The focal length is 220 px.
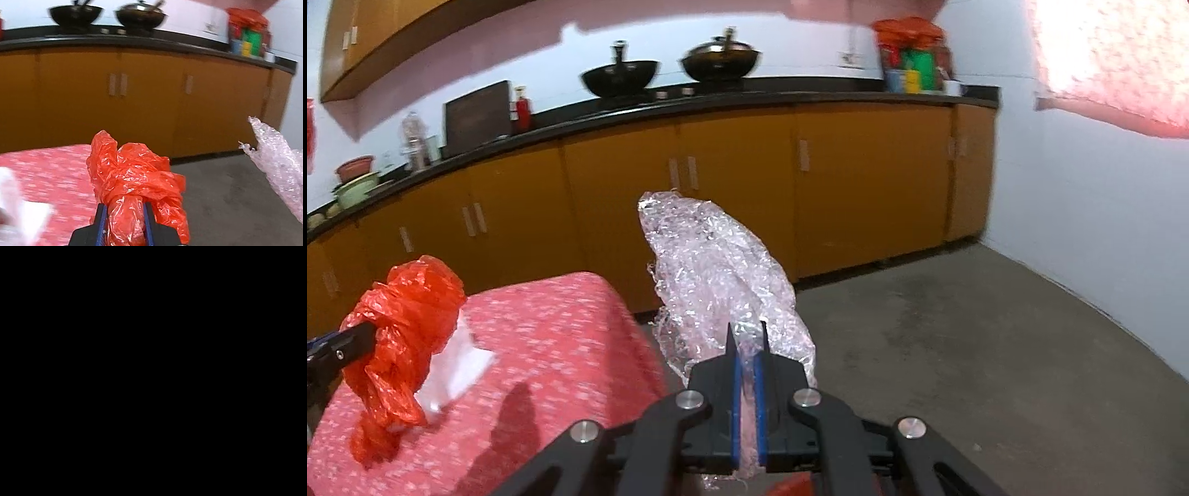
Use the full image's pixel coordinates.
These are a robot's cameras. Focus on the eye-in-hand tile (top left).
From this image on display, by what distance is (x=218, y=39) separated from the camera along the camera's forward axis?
6.221 ft

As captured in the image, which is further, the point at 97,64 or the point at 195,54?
the point at 195,54

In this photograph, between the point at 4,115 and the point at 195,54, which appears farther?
the point at 195,54

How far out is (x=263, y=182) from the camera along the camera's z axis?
1.386 meters

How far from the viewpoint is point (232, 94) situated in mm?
1422

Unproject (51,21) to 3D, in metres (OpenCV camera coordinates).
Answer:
(-0.656, -0.725, 1.286)

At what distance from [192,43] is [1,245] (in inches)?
73.97

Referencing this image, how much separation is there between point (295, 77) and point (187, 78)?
118.1cm

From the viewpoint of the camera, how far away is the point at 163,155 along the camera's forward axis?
1368 mm

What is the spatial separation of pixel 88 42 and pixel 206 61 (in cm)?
67.8

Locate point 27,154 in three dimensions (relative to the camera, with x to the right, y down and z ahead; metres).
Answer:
(-0.286, 0.067, 0.449)

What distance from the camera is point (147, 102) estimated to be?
1.184 meters

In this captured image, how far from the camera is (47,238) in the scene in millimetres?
255

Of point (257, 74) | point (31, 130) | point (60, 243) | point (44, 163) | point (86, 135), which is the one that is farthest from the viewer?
point (257, 74)

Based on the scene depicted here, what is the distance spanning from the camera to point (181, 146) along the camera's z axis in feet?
4.609

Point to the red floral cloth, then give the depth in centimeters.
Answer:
(55, 168), 41.5 centimeters

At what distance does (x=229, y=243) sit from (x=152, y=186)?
3.184 ft

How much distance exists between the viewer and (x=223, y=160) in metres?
1.616
